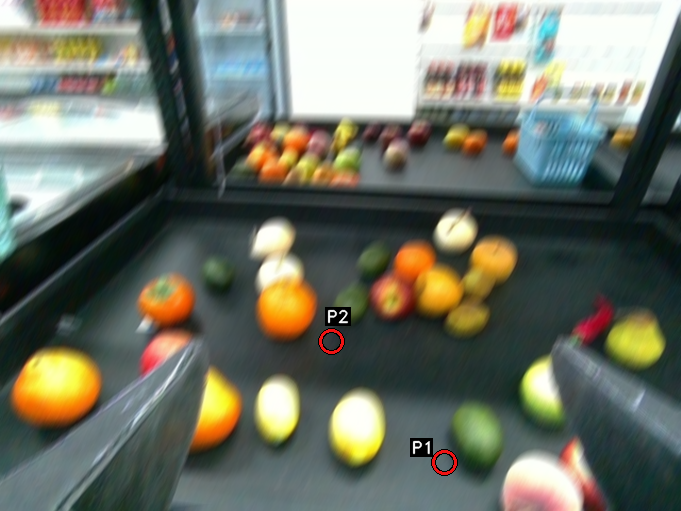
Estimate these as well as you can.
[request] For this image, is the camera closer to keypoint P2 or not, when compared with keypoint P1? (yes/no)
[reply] no
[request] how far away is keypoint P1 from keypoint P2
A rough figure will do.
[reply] 265 mm
